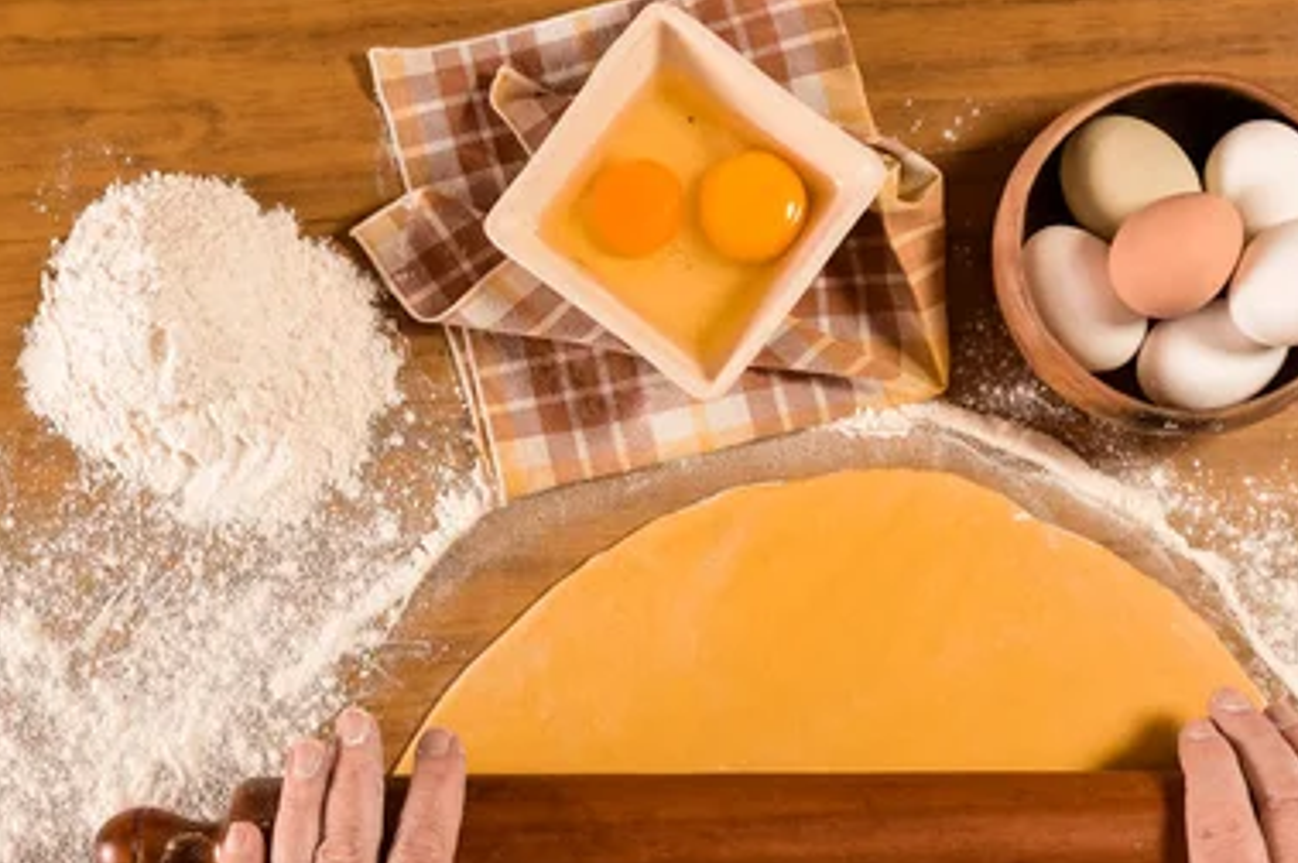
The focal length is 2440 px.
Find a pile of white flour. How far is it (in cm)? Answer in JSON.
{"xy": [210, 351], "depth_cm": 89.5}
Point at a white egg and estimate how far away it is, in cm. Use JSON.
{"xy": [1080, 299], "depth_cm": 86.8}
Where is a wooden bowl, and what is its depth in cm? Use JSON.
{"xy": [1196, 135], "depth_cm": 91.3}
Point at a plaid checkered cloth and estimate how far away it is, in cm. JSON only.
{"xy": [566, 354], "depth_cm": 91.8}
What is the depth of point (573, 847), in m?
0.811
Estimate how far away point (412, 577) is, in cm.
91.7
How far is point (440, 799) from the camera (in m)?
0.820
